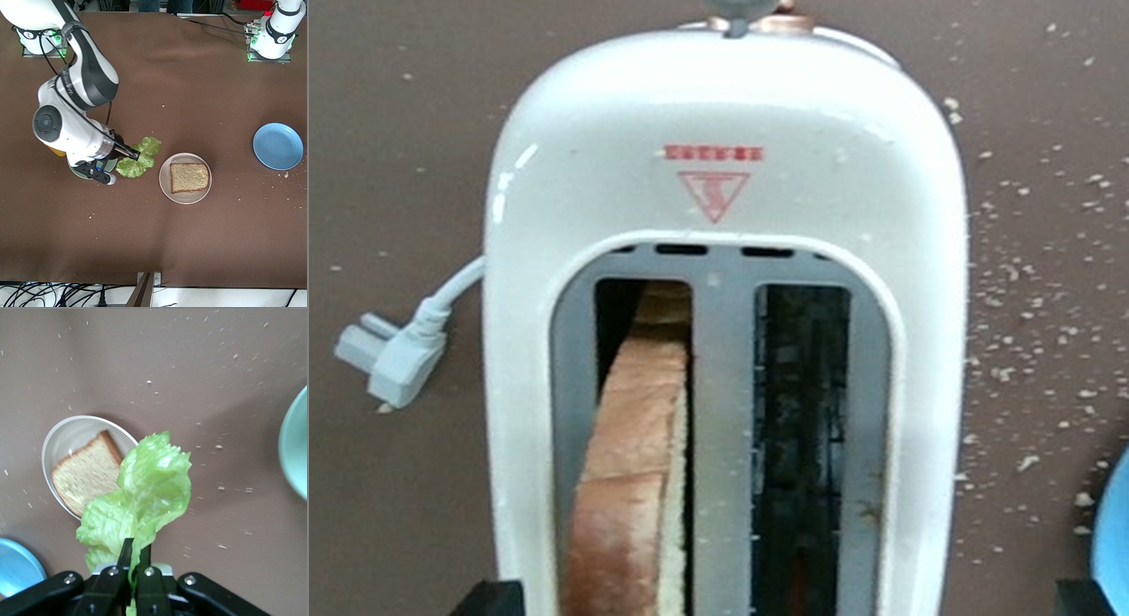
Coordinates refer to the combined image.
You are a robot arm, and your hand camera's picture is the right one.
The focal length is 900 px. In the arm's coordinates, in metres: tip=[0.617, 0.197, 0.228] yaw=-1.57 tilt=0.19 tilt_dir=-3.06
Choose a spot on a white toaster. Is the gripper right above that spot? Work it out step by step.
White toaster: pixel (729, 148)
Going straight down, the gripper lands at: (805, 401)
Gap right in the picture ~ -0.016 m
Gap up in the picture ~ 0.072 m
Picture right, in the arm's axes = (cos(yaw), sin(yaw)) = (cos(-1.57), sin(-1.57)) = (0.001, -1.000)
Picture up, in the arm's axes = (-sin(yaw), cos(yaw)) = (1.000, 0.001)
Move = gap right * picture right + gap up * picture up = -0.016 * (0.001, -1.000) + 0.072 * (1.000, 0.001) = (0.072, 0.016) m
New position = tip + move = (0.617, 0.197) + (0.072, 0.016) = (0.689, 0.213) m
Length of the move = sqrt(0.072**2 + 0.016**2) = 0.074 m
Lined up (within 0.02 m)? 0.074 >= 0.02, so no
